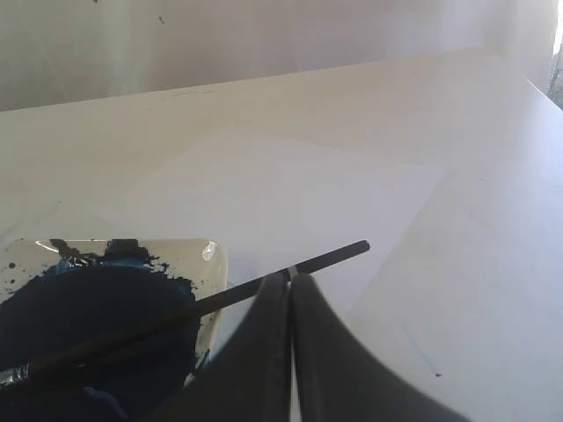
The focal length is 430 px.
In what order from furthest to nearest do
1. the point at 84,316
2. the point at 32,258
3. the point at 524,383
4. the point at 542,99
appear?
1. the point at 542,99
2. the point at 32,258
3. the point at 84,316
4. the point at 524,383

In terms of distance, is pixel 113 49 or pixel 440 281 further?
pixel 113 49

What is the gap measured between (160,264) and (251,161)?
0.588 feet

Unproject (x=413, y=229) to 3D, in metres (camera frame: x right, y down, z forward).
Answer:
(0.113, 0.031, 0.368)

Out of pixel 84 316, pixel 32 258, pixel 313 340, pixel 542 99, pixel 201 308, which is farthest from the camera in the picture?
pixel 542 99

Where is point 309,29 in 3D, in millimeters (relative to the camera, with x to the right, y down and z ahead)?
(49, -282, 752)

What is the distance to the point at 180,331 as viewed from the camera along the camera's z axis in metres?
0.310

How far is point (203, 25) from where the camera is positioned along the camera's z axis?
29.61 inches

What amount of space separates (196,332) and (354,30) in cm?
61.1

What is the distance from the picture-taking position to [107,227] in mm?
443

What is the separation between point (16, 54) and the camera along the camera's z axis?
82.4 cm

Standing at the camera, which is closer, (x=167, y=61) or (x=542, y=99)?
(x=542, y=99)

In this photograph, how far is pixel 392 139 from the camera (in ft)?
1.614

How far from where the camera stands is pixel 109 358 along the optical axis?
0.992 feet

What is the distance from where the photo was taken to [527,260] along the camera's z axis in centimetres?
32.2

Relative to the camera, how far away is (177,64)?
792mm

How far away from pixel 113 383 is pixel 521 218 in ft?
1.086

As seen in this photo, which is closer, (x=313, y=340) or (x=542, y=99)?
(x=313, y=340)

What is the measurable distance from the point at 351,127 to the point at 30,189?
0.400 m

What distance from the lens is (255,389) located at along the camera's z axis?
0.067 metres

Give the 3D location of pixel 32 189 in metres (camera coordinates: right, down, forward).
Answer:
(-0.303, -0.004, 0.533)

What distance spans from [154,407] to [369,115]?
40.8 centimetres

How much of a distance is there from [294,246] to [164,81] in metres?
0.555
